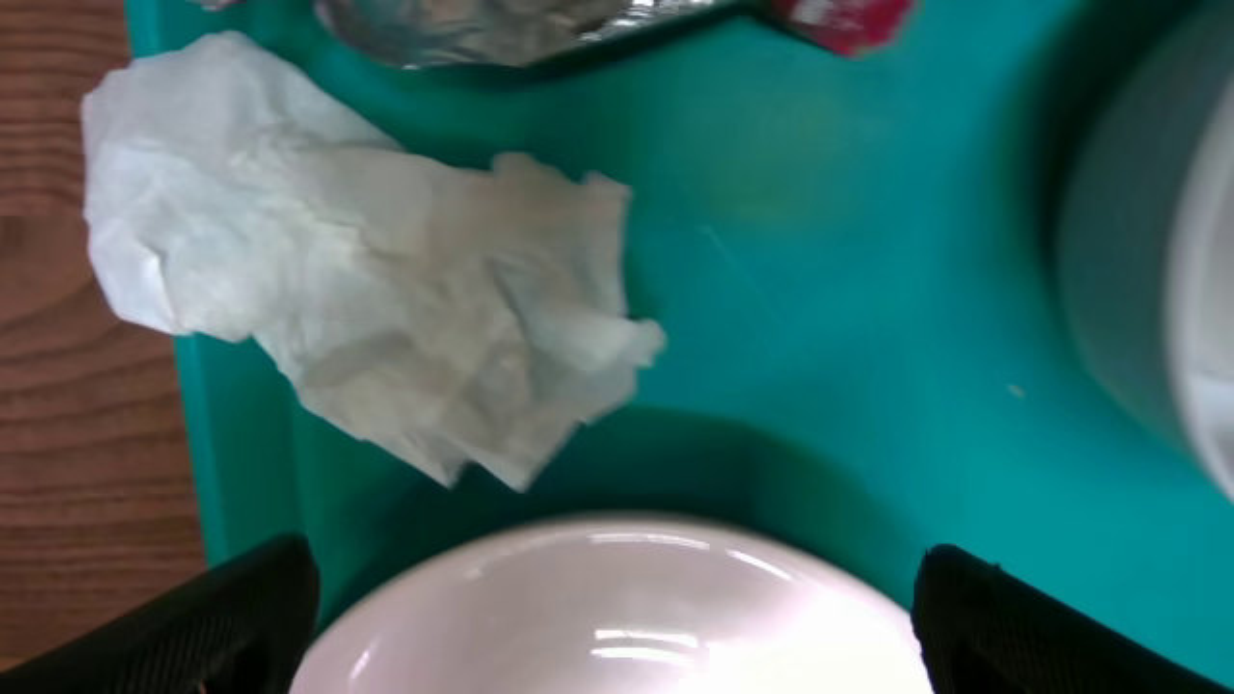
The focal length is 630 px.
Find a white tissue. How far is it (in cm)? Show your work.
Location: (417, 276)
Opposite edges: (86, 159), (634, 373)
Apparent size = sqrt((634 - 86)**2 + (373 - 159)**2) = 588 px
Real size ~ 10.7 cm
Depth = focal length * real size / apparent size = 630 * 10.7 / 588 = 11.5 cm
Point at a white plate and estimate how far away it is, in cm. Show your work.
Location: (585, 606)
Opposite edges: (355, 605), (897, 605)
Apparent size = 897 - 355 = 542 px
Real size ~ 11.9 cm
Depth = focal length * real size / apparent size = 630 * 11.9 / 542 = 13.8 cm
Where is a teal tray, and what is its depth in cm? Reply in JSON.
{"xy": [872, 415], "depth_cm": 14.8}
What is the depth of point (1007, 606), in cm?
7.4
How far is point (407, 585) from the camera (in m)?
0.13
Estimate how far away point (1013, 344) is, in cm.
14.3
